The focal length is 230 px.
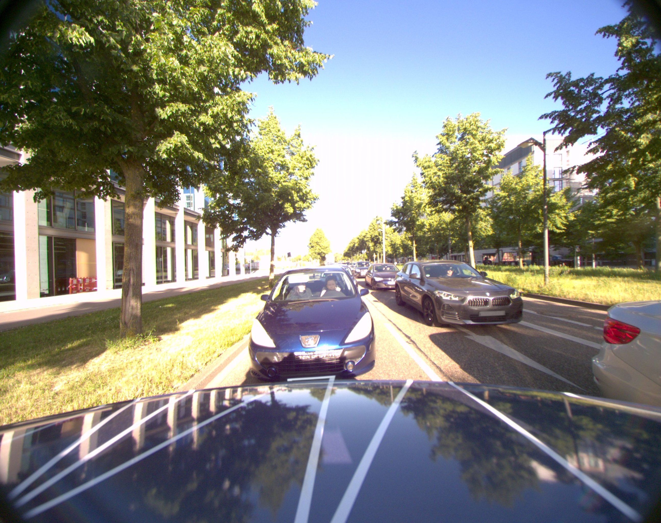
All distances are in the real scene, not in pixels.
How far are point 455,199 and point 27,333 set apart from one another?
18.0 m

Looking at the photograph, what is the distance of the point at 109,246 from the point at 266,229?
404 inches

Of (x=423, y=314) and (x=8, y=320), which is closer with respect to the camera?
(x=423, y=314)

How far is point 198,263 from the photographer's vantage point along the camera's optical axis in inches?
1016

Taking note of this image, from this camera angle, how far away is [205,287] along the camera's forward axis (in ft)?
59.6

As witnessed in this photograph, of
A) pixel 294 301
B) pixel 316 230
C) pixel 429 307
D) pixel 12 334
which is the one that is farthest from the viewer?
pixel 316 230

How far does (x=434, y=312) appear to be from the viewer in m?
4.92

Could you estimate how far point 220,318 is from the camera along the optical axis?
272 inches

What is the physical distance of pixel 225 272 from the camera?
3539cm

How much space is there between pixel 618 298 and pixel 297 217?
13436 millimetres

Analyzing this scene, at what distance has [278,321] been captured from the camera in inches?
130

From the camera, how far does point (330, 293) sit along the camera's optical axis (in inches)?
182

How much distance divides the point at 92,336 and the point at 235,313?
3.32 meters

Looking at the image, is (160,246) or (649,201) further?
(160,246)

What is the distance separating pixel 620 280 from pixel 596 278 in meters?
1.41

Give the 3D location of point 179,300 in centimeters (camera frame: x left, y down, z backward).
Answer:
(717, 173, -1090)

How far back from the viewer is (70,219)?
1490cm

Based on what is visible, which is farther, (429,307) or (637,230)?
(637,230)

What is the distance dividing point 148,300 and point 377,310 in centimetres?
1133

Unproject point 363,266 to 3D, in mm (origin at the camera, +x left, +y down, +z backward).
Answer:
(-2958, 282, -22047)

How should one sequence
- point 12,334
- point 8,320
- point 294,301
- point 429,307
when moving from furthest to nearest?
point 8,320
point 12,334
point 429,307
point 294,301

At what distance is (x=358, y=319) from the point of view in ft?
10.9

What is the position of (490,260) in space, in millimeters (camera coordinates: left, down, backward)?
(-45129, -1103, -66114)
